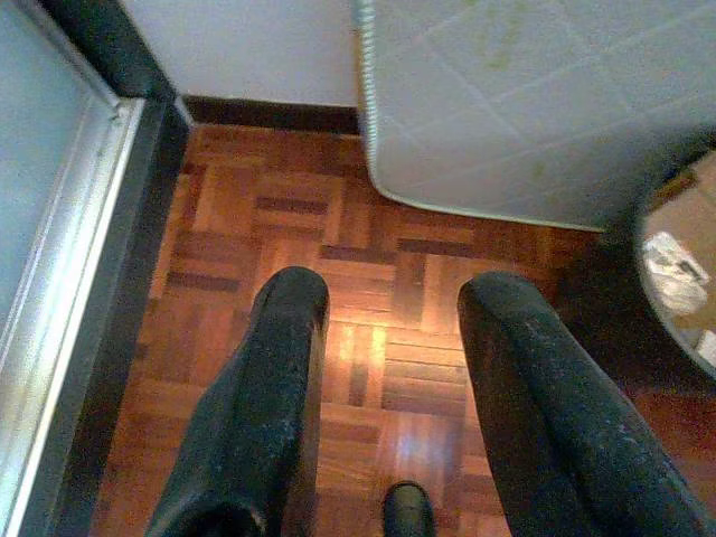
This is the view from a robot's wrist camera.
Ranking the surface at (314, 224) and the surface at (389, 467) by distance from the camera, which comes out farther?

surface at (314, 224)

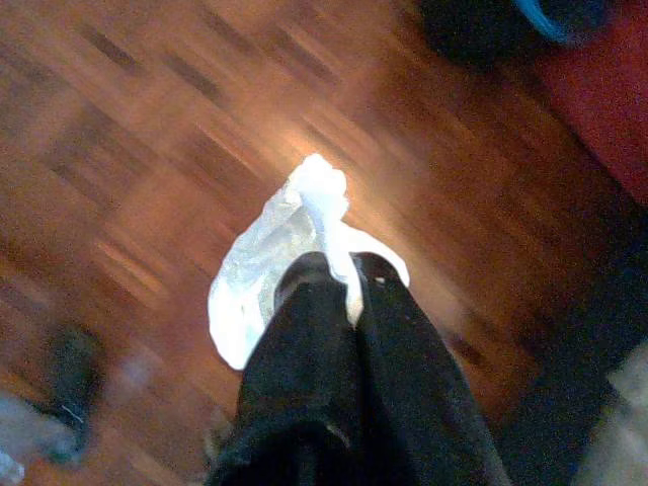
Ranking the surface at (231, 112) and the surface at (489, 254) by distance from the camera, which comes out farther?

surface at (489, 254)

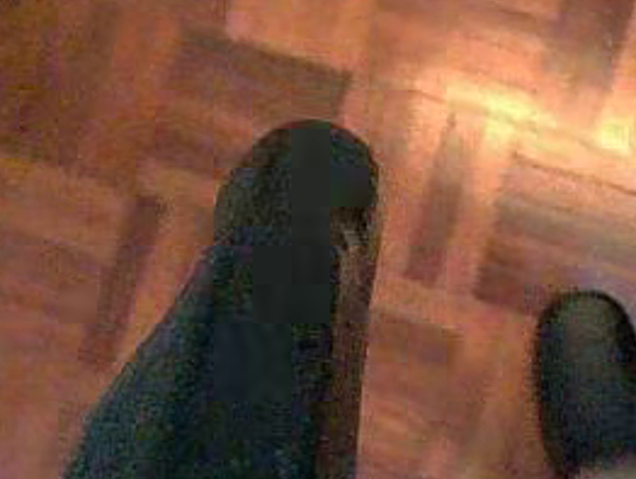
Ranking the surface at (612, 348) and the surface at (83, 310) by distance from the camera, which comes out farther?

surface at (83, 310)

